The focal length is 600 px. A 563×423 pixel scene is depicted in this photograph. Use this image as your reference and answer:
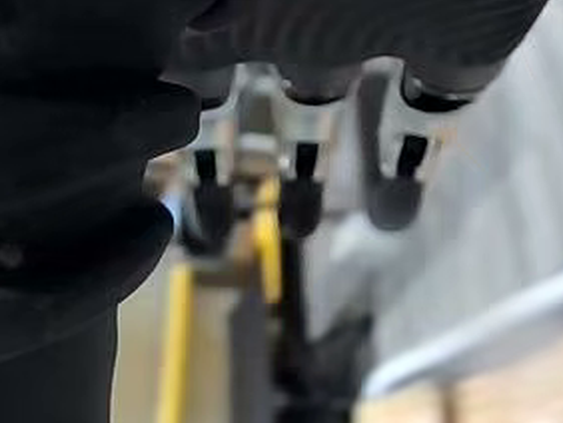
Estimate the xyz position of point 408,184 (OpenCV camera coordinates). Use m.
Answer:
(0.030, -0.006, 0.150)

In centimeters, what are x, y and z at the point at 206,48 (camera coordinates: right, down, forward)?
(-1.2, -2.5, 9.6)

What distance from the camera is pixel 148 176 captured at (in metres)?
0.085

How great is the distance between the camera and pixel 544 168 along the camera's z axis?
112.9 centimetres

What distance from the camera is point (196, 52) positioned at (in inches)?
3.86

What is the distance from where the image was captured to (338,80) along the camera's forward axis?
11.5 cm

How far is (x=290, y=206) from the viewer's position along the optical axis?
0.161 metres

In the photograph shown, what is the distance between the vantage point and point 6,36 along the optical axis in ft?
0.164

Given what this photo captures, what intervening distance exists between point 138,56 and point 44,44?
10mm

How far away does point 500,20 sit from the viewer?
0.286 ft

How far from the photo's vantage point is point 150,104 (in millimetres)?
62

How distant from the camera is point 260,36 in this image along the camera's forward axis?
0.296 ft

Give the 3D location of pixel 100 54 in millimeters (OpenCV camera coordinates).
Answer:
(-17, -14, 57)
